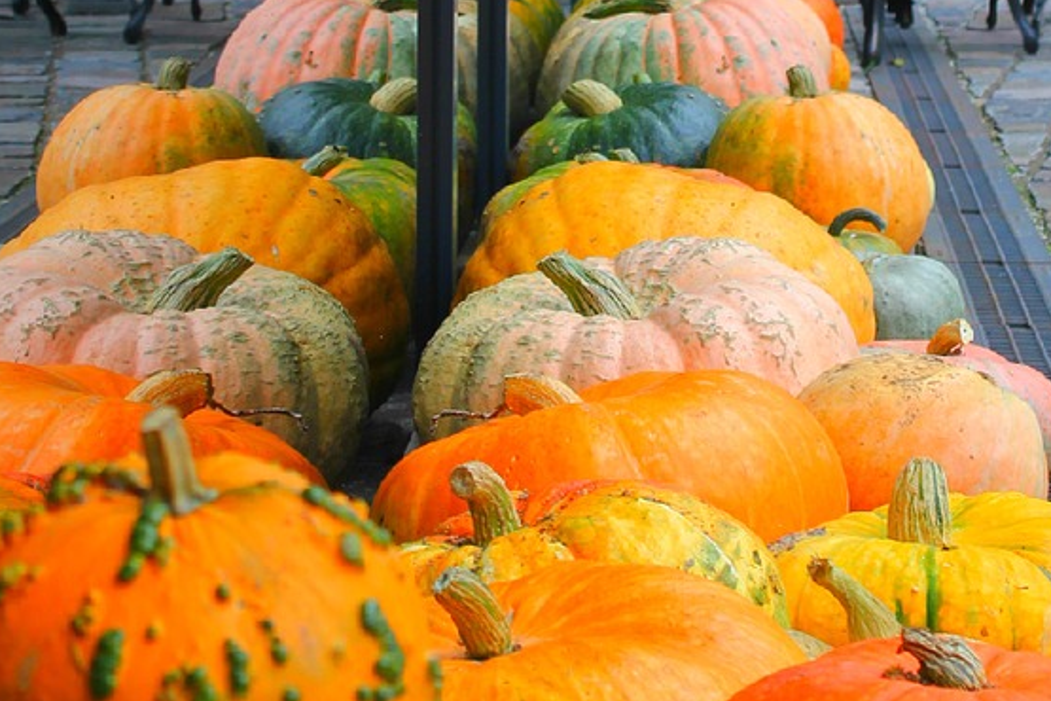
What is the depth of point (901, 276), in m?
3.783
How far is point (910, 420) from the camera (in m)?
2.951
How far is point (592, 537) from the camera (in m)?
2.289
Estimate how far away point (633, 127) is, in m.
4.309
